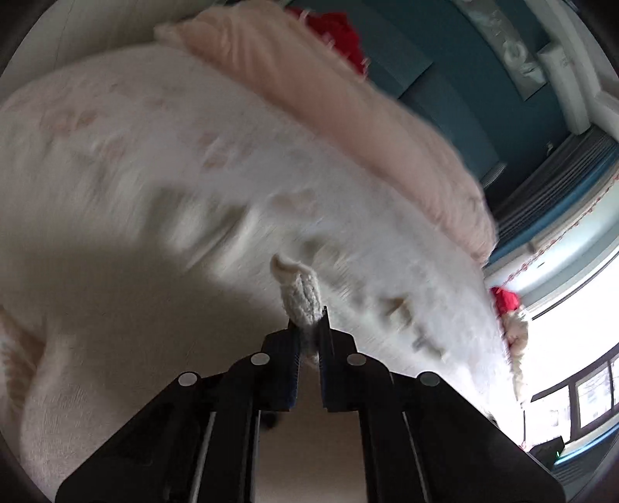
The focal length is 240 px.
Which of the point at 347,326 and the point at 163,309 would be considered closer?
the point at 163,309

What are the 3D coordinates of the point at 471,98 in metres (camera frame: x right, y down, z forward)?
(1.027, -0.981, 1.003)

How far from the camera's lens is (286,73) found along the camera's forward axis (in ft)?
1.449

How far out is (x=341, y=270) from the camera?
294mm

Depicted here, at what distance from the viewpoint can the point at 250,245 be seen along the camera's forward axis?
0.223 meters

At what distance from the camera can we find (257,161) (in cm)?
30.3

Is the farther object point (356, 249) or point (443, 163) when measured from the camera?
point (443, 163)

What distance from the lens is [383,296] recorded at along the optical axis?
0.328 m

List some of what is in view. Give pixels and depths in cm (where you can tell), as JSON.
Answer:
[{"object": "bright window", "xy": [572, 348]}, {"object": "pink fluffy blanket", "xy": [348, 116], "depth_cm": 51.8}, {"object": "teal wall", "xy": [445, 77], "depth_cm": 95.5}, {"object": "small white fuzzy garment", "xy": [301, 294], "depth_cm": 11.1}]

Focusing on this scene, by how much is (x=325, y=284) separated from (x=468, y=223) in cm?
99.7

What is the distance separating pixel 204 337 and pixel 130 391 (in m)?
0.069

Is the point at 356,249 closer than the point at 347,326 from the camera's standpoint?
No

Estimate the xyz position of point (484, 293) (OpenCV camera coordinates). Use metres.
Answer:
(0.829, 0.188, 0.892)

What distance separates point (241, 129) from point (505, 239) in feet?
6.041

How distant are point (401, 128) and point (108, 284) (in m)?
0.748

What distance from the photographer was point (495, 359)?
23.64 inches

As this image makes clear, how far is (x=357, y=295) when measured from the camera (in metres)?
0.289

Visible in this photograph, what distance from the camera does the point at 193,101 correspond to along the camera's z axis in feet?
0.942
